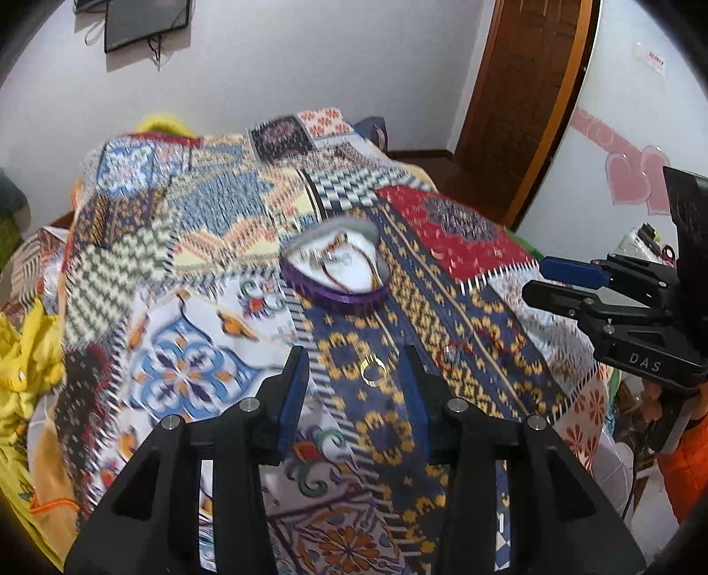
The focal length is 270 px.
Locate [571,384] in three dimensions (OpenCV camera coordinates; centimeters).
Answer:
(20.6, 9.5, 18.5)

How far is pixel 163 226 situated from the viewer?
250mm

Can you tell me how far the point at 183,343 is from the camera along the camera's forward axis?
166 mm

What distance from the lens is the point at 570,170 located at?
0.768 metres

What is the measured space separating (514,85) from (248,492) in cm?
209.2

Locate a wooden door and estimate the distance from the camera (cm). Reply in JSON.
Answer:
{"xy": [527, 89], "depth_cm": 113.4}

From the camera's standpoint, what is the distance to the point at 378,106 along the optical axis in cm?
140.3

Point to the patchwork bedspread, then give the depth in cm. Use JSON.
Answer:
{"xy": [213, 248], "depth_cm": 25.1}

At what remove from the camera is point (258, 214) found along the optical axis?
0.288 m

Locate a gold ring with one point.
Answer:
(373, 368)

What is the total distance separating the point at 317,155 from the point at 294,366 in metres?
0.593

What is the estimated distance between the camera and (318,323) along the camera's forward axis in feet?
0.734

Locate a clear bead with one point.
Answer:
(452,354)

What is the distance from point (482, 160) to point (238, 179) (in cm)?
192.3

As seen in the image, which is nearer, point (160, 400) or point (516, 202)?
point (160, 400)

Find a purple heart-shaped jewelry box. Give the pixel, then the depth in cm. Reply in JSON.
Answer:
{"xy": [339, 270], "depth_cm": 24.2}

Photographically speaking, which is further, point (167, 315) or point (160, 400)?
point (167, 315)

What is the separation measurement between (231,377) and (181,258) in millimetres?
141

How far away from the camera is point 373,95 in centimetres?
132.5

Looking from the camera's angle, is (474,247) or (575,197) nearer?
(474,247)

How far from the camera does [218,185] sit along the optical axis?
0.305 m

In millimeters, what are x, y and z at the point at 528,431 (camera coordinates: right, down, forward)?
(51, 43, 60)
